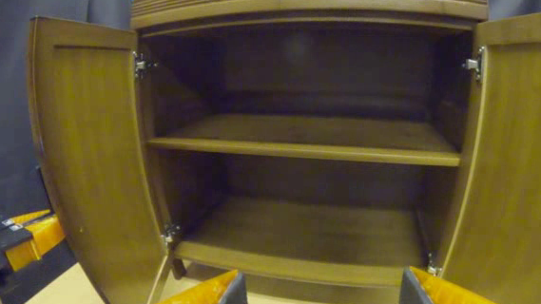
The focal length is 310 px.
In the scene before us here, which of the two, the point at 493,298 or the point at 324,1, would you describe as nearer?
the point at 493,298

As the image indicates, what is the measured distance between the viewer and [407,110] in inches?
26.19

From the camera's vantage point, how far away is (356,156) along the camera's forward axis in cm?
42.3

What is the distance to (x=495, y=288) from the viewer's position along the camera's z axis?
0.256 m

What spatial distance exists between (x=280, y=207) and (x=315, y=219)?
114mm

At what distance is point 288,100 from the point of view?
748 millimetres

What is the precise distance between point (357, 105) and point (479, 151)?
0.398 metres

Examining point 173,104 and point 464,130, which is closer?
point 464,130

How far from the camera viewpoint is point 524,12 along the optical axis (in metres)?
0.654

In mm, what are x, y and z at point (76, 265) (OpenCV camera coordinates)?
(-583, 358, 689)

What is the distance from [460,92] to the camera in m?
0.394

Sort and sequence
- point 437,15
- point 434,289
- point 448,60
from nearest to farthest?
point 434,289 → point 437,15 → point 448,60

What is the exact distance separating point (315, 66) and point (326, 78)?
45 mm

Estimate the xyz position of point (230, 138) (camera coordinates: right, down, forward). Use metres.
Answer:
(-0.071, -0.027, 0.526)

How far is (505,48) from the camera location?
0.249 meters

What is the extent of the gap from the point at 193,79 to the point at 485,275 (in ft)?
2.319

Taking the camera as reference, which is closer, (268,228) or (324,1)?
(324,1)

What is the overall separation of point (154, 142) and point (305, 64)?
0.412 meters

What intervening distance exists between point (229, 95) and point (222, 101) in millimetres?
26

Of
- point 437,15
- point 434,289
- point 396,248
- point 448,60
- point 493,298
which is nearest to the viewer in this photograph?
point 434,289

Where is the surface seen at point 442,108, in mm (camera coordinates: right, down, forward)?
(331, -99, 513)

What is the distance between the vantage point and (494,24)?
0.851 ft

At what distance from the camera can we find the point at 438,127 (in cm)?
53.5
